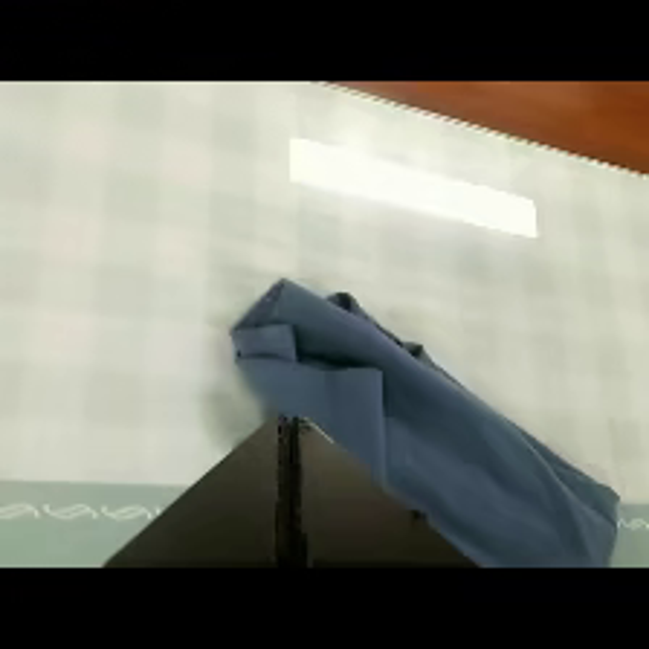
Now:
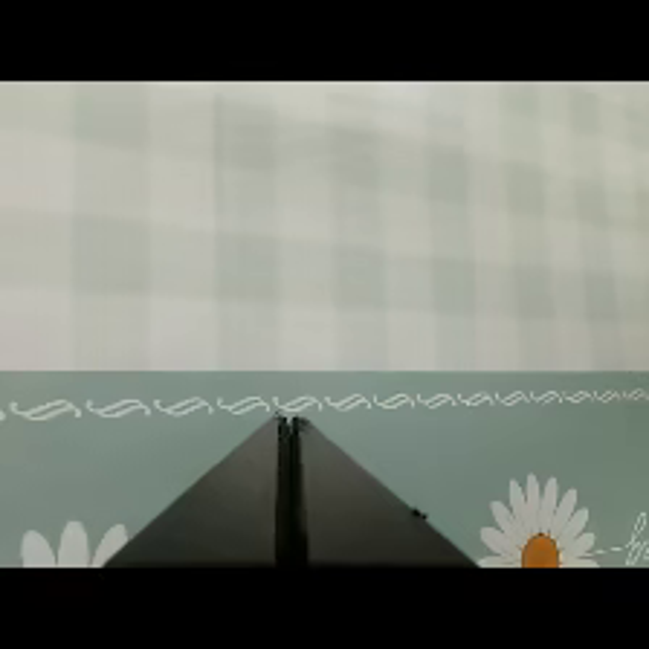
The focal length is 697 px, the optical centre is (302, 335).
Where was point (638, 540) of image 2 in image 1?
out of view
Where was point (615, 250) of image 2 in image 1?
[636, 401]
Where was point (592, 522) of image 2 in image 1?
out of view
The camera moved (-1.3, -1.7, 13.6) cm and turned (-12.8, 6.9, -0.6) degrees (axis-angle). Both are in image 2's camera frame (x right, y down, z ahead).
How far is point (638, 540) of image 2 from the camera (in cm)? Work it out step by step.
In image 1: out of view, so can't triangulate
Depth ≈ 52.6 cm
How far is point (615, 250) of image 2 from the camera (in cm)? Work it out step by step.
In image 1: (636, 401)
Lens distortion: small
With the camera's turn undone = (636, 401) rotated by (12.8, -6.9, 0.6) degrees = (539, 248)
Shift in x = 539 - 615 = -76 px
Pixels from centre = 539 - 302 = 237 px
Depth = (focal length · move right - pixels from centre · move ahead) / shift = (697 · (-1.3) - 237 · 13.6) / (-76) = (-906.1 - 3223.2) / (-76) = -4129.3 / (-76) = 54.3 cm
